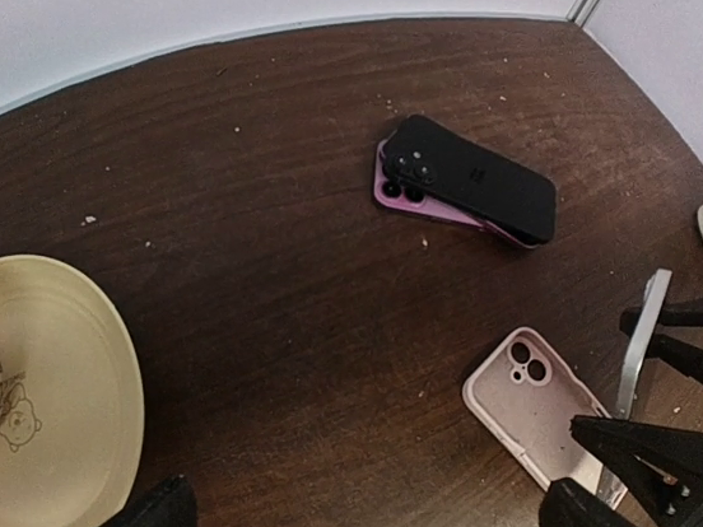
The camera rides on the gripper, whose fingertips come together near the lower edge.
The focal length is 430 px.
1. how far forward must the claw go to be level with the phone case @ x=525, y=393
The fingertips would draw even with the phone case @ x=525, y=393 after a forward move of 0.162 m.
2. What is the lateral distance, with direction, from the gripper tips to the phone case @ x=525, y=393?
In the left-right direction, the phone case @ x=525, y=393 is displaced from the claw by 0.109 m right.
3. Depth estimate for the cream plate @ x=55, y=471, please.
From the look of it, the cream plate is 0.194 m from the camera.
4. Which way is the cream plate from the fingertips, left or right, and how far?
Relative to the jaws, the side-to-side position of the cream plate is 0.187 m left.
